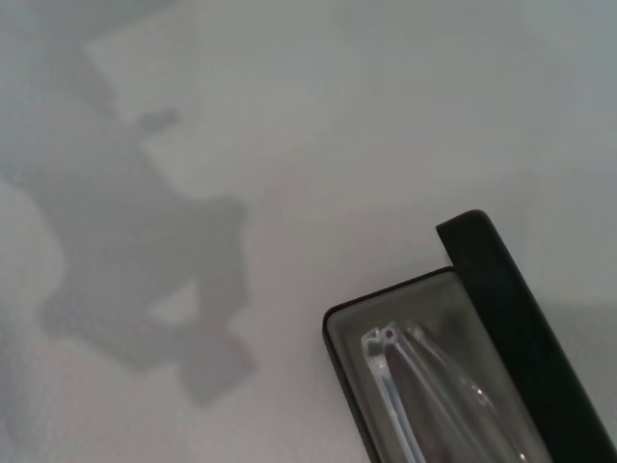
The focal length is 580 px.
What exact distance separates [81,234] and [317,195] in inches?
4.26

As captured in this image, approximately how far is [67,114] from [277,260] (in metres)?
0.13

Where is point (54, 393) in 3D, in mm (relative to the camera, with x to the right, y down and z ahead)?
(-103, 63, 233)

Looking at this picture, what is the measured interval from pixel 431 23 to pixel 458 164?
9.4 centimetres

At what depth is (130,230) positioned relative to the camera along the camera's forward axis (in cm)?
26.5

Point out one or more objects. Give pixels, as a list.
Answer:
- case [463,357]
- glasses [423,386]

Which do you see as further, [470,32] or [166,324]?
[470,32]

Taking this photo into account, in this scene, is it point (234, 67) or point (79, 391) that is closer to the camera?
point (79, 391)

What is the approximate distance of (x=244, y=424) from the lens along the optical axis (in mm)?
232

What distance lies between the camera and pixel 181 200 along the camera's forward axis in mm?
273

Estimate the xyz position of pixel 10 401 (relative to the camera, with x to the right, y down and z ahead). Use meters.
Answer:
(-0.119, 0.066, 0.231)

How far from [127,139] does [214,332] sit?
10.8cm

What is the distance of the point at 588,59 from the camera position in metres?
0.33

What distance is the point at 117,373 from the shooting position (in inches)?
9.34

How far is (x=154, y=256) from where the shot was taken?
0.852 ft

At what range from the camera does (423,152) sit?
293 millimetres

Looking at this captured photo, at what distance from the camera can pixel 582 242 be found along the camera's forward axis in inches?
10.92
